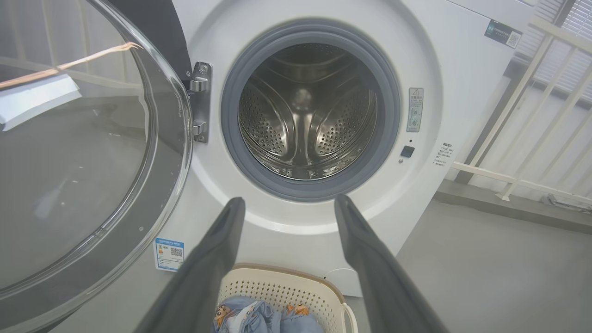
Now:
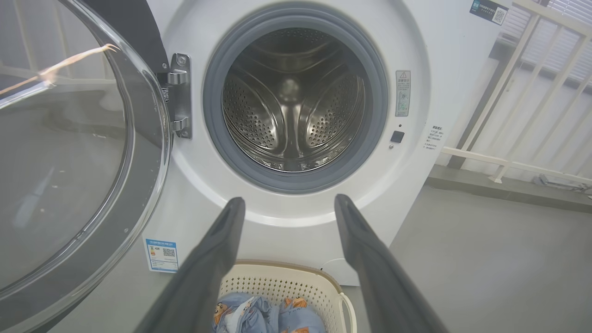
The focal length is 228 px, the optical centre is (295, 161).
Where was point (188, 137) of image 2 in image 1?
[205, 141]
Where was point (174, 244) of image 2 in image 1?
[182, 244]
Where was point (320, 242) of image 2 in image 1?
[325, 250]
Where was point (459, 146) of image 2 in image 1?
[467, 161]
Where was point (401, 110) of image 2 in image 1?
[412, 126]
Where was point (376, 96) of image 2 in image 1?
[388, 111]
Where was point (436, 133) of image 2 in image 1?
[446, 150]
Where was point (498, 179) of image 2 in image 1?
[506, 197]
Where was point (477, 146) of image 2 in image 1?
[486, 163]
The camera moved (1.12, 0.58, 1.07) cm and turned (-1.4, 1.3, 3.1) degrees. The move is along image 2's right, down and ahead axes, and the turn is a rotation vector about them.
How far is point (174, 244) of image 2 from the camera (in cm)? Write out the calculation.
Same point in image 1: (182, 244)
Lens distortion: small
Corrected for the turn = (182, 244) rotated by (1.4, -1.3, -3.1) degrees = (181, 245)
Parallax in x = 181 - 174 = 7 px, too small to triangulate
Estimated depth ≈ 49.6 cm
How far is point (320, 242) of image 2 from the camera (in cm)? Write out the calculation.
Same point in image 1: (325, 250)
Lens distortion: small
Corrected for the turn = (325, 250) rotated by (1.4, -1.3, -3.1) degrees = (324, 242)
Parallax in x = 324 - 320 = 4 px, too small to triangulate
Estimated depth ≈ 51.8 cm
